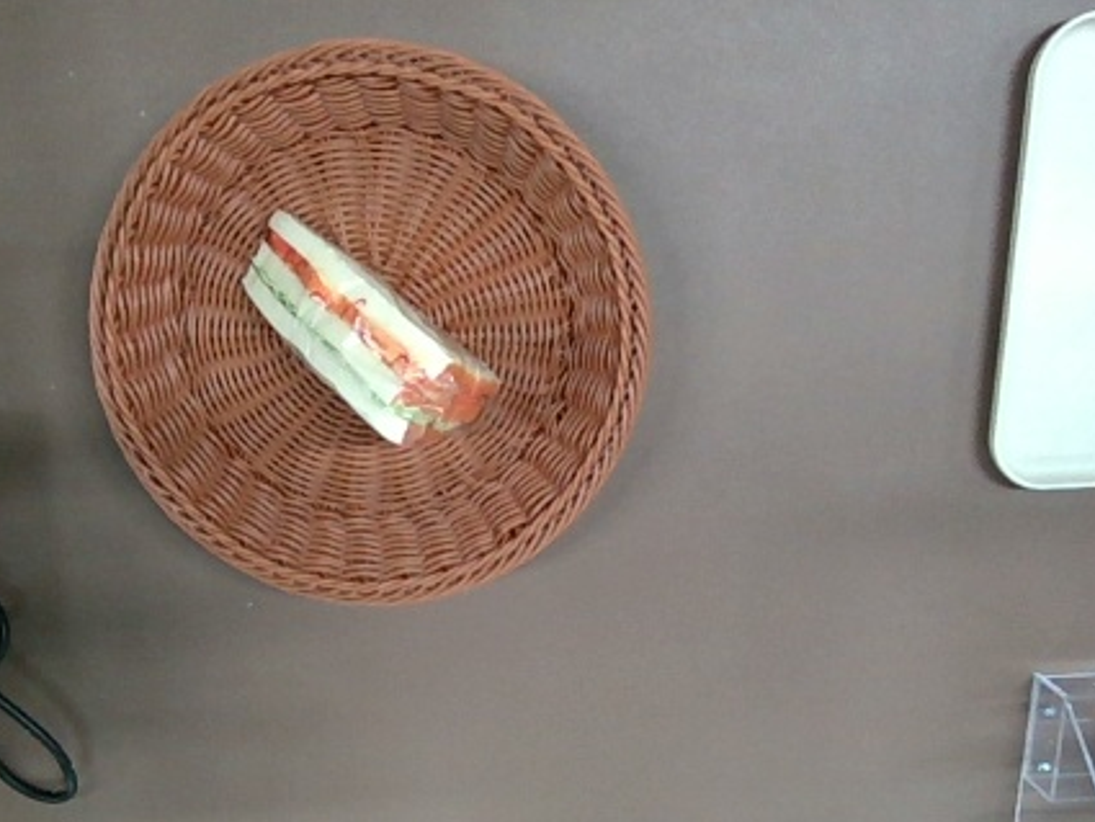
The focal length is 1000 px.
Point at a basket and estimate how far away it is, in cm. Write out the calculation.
Position in the image: (184, 405)
Opposite edges: (281, 58), (457, 588)
Apparent size = sqrt((457 - 281)**2 + (588 - 58)**2) = 558 px
Real size ~ 29.1 cm
Distance from the camera = focal length * real size / apparent size = 1000 * 29.1 / 558 = 52.2 cm
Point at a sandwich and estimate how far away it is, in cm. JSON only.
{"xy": [369, 328], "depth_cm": 47.0}
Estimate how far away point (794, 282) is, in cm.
57.3
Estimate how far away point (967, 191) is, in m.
0.56
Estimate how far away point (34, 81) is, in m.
0.54
